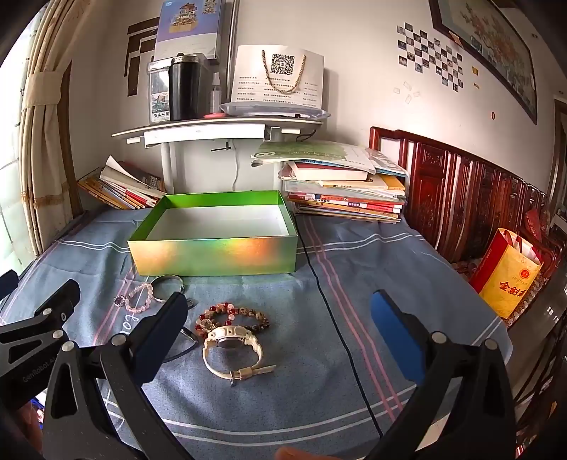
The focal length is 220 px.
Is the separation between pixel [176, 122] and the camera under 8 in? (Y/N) N
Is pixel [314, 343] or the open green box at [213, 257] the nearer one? pixel [314, 343]
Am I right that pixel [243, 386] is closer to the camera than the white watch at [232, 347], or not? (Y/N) Y
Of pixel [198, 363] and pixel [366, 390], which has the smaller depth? pixel [366, 390]
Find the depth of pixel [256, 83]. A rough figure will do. 18 in
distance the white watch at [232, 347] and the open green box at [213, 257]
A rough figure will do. 6 in
